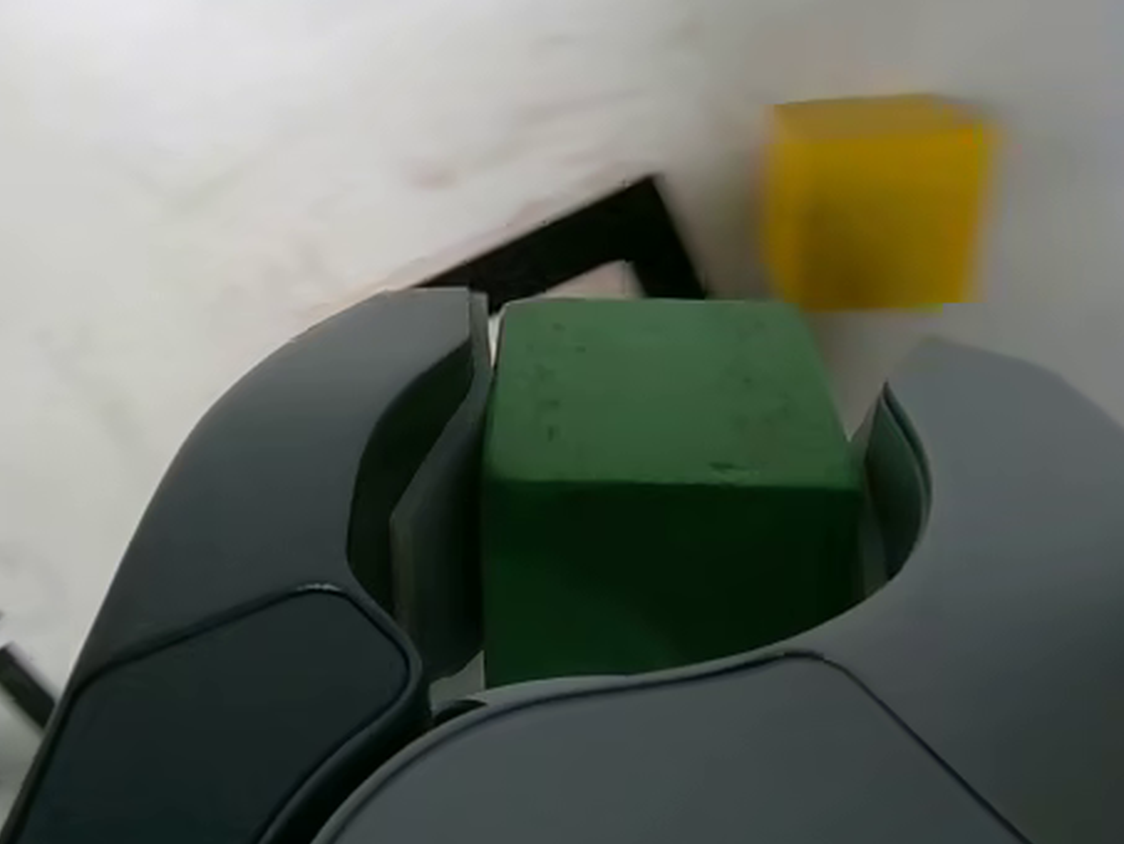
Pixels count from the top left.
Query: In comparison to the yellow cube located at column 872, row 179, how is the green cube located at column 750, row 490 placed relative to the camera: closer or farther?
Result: closer
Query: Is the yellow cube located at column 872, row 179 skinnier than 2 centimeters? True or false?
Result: false
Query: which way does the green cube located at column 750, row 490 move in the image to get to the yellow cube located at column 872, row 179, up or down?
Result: up
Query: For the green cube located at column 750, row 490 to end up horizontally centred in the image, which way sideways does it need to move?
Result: left
